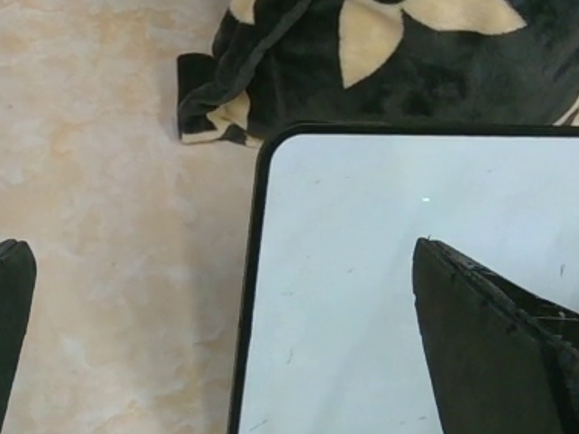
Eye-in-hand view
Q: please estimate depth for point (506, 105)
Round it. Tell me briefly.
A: Roughly 0.50 metres.
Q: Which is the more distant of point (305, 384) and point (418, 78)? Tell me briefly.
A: Point (418, 78) is the farther one.
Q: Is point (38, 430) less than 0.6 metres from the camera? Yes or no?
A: Yes
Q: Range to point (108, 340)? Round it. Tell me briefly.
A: Maybe 0.43 metres.
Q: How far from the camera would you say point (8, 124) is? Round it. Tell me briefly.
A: Around 0.49 metres.
